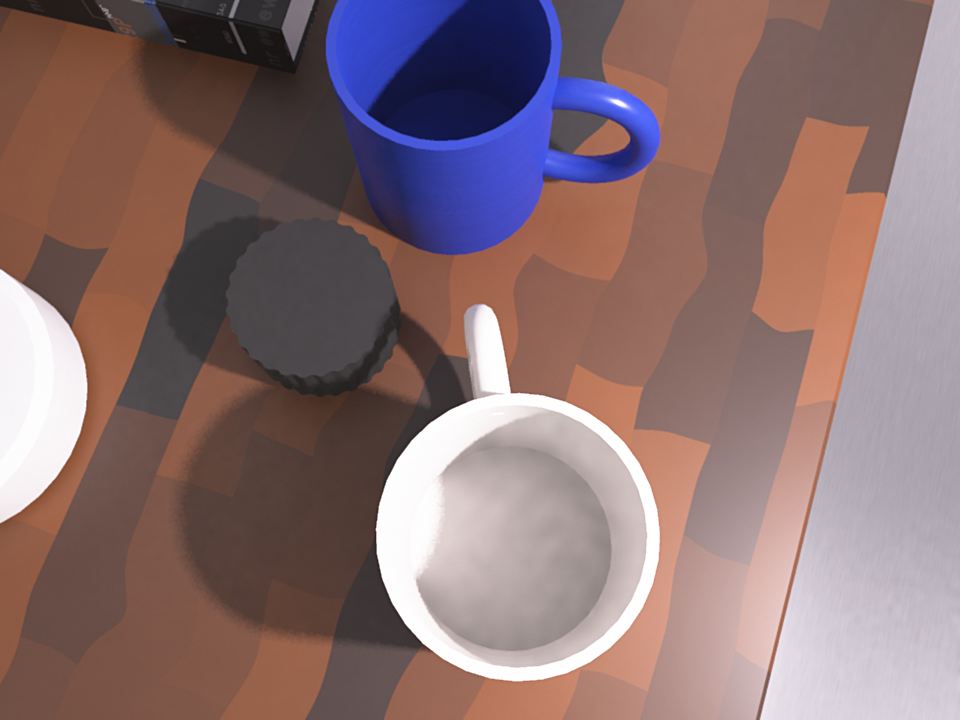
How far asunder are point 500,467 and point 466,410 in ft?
0.251

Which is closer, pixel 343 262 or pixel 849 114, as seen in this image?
pixel 343 262

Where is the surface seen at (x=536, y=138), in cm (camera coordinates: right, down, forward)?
(1.8, -7.0, 29.4)

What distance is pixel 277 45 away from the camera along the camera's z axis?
35.5 centimetres

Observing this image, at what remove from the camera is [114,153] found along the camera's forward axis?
365mm

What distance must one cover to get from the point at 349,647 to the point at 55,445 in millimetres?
122

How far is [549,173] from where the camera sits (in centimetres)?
33.8

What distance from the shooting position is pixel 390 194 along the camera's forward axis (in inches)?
12.39

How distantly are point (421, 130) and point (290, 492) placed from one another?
14.7 centimetres

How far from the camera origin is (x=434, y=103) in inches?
14.37

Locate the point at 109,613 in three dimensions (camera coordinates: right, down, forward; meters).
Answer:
(-0.128, 0.088, 0.323)

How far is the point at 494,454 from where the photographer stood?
33.1 centimetres

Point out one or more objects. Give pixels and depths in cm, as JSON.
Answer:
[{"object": "mug", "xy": [460, 96], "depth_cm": 36.6}]

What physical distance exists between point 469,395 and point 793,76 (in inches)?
7.18

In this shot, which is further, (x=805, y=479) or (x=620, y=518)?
(x=805, y=479)

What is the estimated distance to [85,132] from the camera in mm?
368

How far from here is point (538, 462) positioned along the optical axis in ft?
1.084

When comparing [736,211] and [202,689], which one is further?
[736,211]
